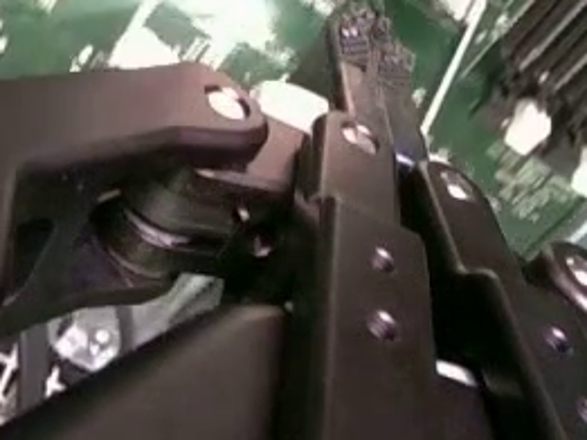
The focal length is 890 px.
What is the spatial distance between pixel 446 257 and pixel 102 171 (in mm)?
44

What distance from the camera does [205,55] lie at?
0.689ft

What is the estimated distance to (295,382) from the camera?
0.079 meters

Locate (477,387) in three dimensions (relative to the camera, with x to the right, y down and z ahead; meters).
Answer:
(0.020, 0.018, 0.099)

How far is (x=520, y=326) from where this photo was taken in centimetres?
9.9

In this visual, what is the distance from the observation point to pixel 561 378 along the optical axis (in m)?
0.094

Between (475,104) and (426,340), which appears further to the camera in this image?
(475,104)

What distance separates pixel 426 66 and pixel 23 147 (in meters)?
0.137

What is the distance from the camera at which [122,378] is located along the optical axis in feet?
0.249

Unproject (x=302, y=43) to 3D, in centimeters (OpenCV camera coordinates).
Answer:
(0.2, -4.2, 20.8)

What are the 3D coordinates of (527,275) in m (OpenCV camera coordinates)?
(0.033, 0.008, 0.128)

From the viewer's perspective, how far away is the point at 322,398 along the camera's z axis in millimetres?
74

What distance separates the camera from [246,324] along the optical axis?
0.291 ft

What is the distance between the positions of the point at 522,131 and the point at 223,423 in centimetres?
13.9

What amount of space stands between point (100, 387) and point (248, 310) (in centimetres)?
2.1

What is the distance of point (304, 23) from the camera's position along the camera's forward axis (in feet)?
0.671

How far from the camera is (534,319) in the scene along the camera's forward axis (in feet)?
0.332

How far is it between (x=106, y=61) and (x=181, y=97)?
0.107 m
